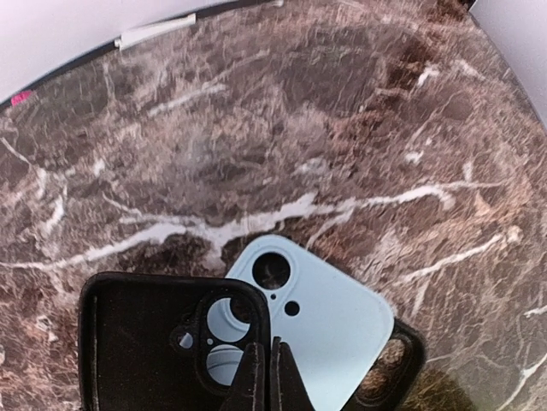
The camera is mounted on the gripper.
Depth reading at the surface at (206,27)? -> Roughly 17.0cm
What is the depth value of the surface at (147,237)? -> Roughly 13.8cm
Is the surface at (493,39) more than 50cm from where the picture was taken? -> No
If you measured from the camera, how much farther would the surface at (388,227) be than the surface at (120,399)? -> Roughly 5.4cm
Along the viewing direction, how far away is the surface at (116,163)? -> Roughly 14.7cm
